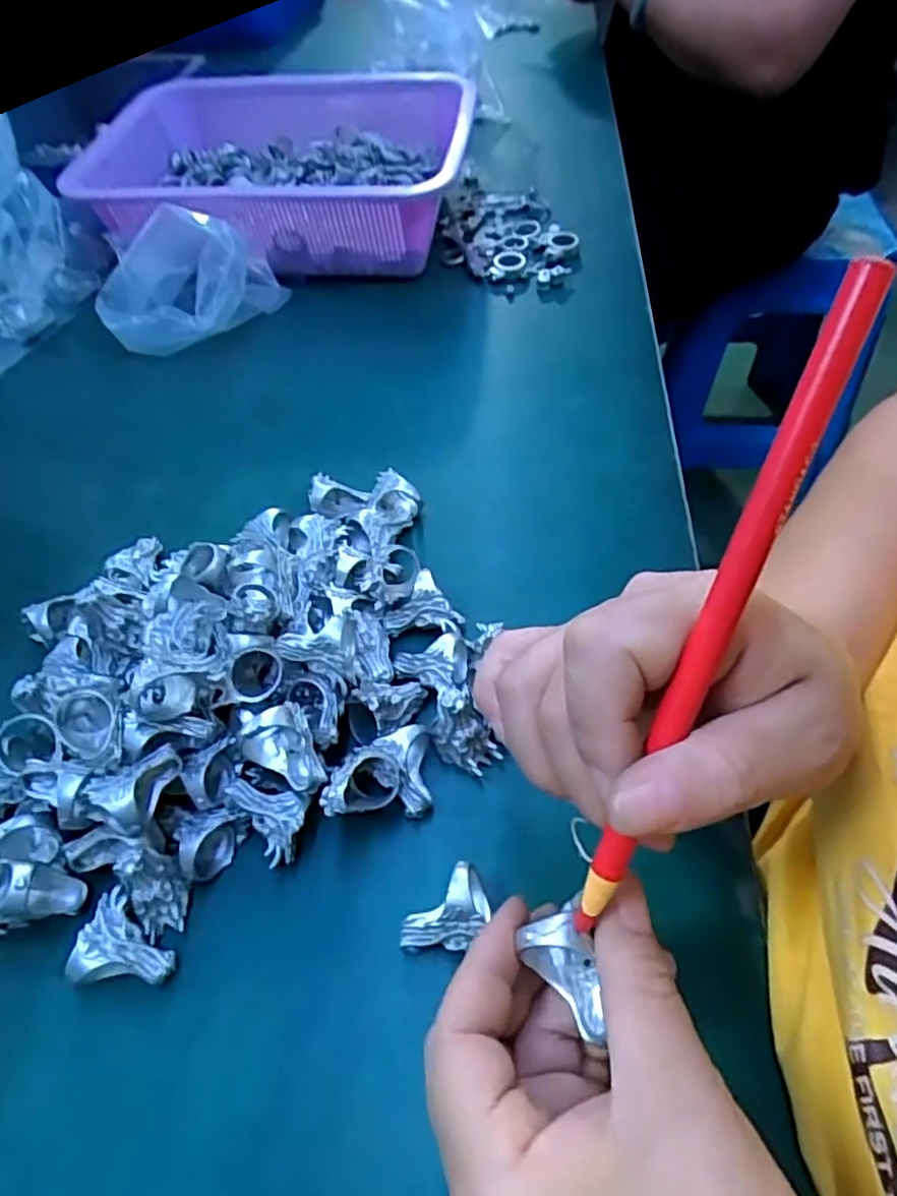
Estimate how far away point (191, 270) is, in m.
0.462
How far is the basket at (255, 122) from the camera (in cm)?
55.5
